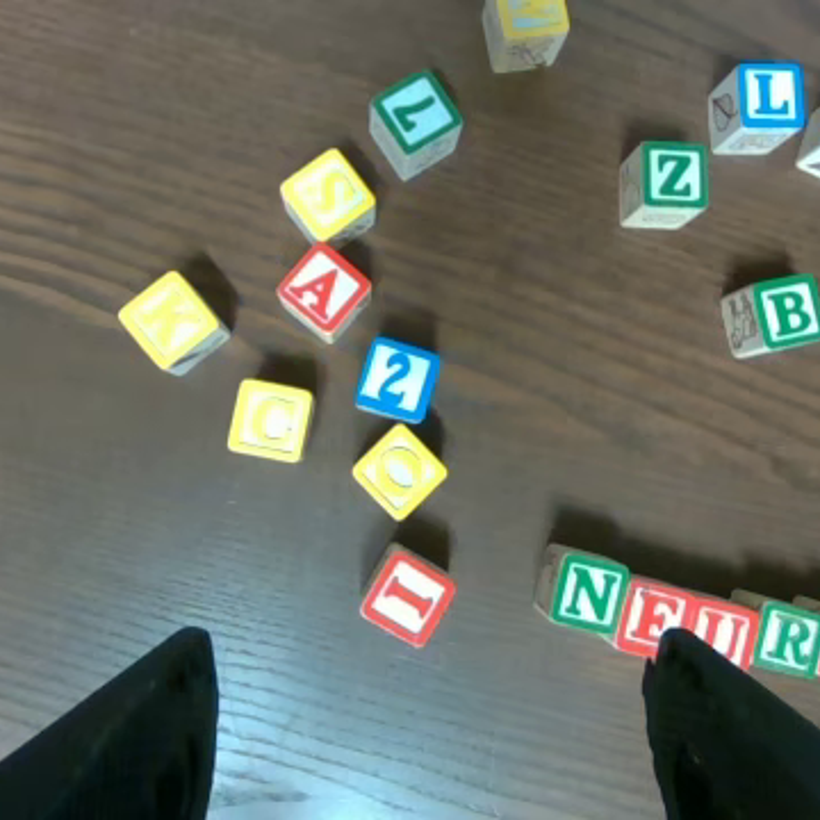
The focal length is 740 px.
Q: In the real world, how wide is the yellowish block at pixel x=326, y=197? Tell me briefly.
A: roughly 3.4 centimetres
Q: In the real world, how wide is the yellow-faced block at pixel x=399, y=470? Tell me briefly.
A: roughly 2.9 centimetres
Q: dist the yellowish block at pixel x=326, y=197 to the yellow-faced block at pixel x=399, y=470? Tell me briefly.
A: Around 11.8 centimetres.
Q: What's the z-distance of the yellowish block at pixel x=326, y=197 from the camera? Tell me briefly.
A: Estimated at 31.0 centimetres.
